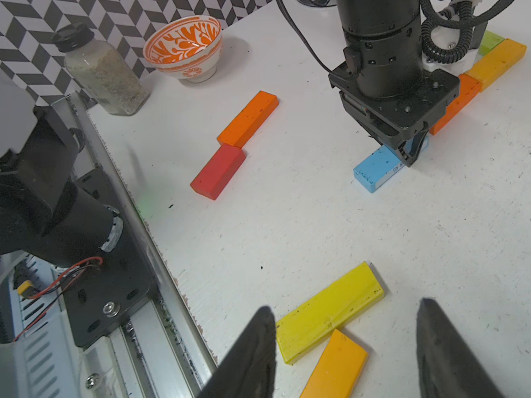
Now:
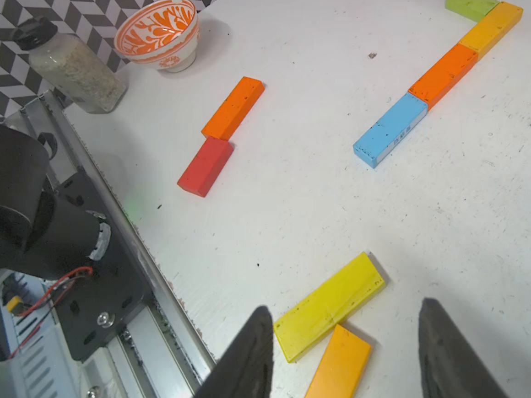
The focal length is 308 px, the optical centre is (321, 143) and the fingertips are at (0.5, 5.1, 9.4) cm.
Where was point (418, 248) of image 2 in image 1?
[417, 262]
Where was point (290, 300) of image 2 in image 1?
[291, 303]
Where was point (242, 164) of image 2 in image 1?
[253, 171]
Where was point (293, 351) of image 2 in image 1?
[290, 352]
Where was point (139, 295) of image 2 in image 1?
[145, 289]
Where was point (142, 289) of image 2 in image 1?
[148, 283]
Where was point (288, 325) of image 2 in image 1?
[287, 327]
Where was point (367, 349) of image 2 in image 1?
[363, 356]
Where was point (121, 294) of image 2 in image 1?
[127, 286]
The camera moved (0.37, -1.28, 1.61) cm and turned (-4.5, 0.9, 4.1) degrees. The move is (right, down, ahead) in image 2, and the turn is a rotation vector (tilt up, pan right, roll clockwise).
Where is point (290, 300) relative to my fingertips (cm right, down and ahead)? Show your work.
Match in image 1: (291, 303)
Lens distortion: small
Without the rotation = (291, 303) rotated by (4.5, -0.9, -4.1) degrees = (298, 275)
Disparity in y = 275 - 300 = -25 px
Pixels from centre = 275 - 143 = 132 px
Depth = (focal length * move down - pixels from centre * move ahead) / disparity = (308 * (-1.28) - 132 * 1.61) / (-25) = (-394.24 - 212.52) / (-25) = -606.76 / (-25) = 24.3 cm
Right of the camera ≈ -2.4 cm
Down from the camera ≈ 11.5 cm
Offset = (right, down, depth) - fingertips = (-2.4, 11.5, 24.3) - (0.5, 5.1, 9.4) = (-2.9, 6.4, 14.9) cm
Is that point where the fingertips would close? no
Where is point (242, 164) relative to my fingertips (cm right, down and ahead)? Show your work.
Match in image 1: (253, 171)
Lens distortion: small
Without the rotation = (253, 171) rotated by (4.5, -0.9, -4.1) degrees = (250, 152)
Disparity in y = 152 - 164 = -12 px
Pixels from centre = 152 - 143 = 9 px
Depth = (focal length * move down - pixels from centre * move ahead) / disparity = (308 * (-1.28) - 9 * 1.61) / (-12) = (-394.24 - 14.49) / (-12) = -408.73 / (-12) = 34.1 cm
Right of the camera = (x - centre x) * depth / focal length = (242 - 321) * 34.1 / 308 = -8.7 cm
Down from the camera = (y - centre y) * depth / focal length = (164 - 143) * 34.1 / 308 = 2.3 cm
Offset = (right, down, depth) - fingertips = (-8.7, 2.3, 34.1) - (0.5, 5.1, 9.4) = (-9.2, -2.8, 24.7) cm
Is that point where the fingertips would close? no
